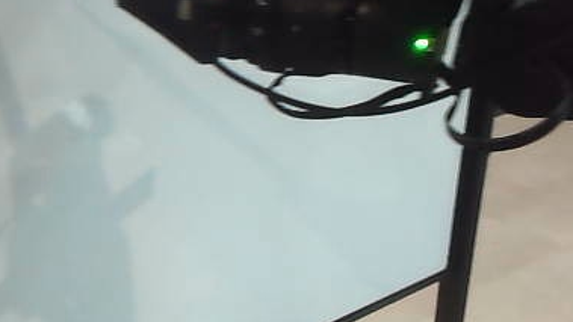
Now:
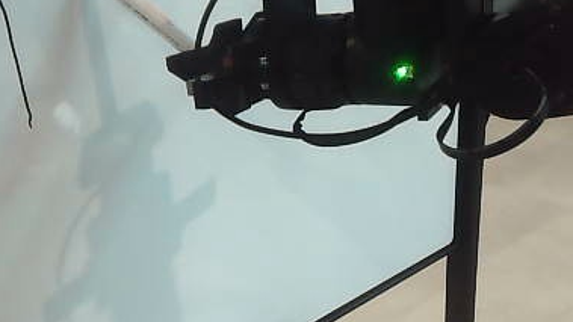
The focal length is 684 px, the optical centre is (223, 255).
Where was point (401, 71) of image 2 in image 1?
moved
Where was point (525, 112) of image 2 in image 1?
moved
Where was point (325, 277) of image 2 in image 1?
[317, 292]
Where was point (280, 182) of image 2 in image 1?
[281, 195]
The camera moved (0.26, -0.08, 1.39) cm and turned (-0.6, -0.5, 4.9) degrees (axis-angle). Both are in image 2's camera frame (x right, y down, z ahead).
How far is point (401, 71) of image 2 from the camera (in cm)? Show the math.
In image 1: it moved, so can't triangulate
Depth: about 39.1 cm
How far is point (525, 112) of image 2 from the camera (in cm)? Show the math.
In image 1: it moved, so can't triangulate
Depth: about 36.6 cm
